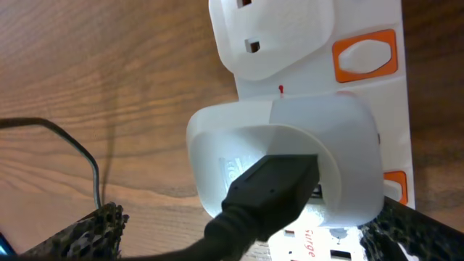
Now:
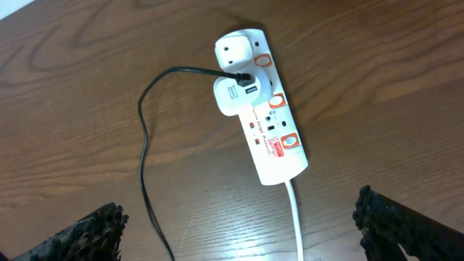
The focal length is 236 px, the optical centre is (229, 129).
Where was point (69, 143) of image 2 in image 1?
[17, 130]
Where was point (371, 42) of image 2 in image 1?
out of view
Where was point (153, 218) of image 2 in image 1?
out of view
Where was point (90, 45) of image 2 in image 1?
out of view
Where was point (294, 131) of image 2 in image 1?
out of view
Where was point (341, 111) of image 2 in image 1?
out of view
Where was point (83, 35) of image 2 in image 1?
out of view
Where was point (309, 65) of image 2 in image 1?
out of view
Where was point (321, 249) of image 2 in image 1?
out of view
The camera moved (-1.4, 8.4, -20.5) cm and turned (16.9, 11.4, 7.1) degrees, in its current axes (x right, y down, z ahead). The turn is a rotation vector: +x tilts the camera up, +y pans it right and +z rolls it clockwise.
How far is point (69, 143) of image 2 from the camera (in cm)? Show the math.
Match in image 1: (17, 130)
Lens distortion: small
Without the rotation = (17, 130) rotated by (-16.9, -11.4, -7.1) degrees = (-103, 251)
Shift in x = -103 - 69 = -172 px
Pixels from centre = -103 - 229 = -332 px
Depth = (focal length · move right - pixels from centre · move ahead) / shift = (236 · (-1.4) - (-332) · (-20.5)) / (-172) = (-330.4 - 6806) / (-172) = -7136.4 / (-172) = 41.5 cm
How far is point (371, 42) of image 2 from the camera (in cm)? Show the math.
Match in image 1: out of view, so can't triangulate
Depth ≈ 29.5 cm
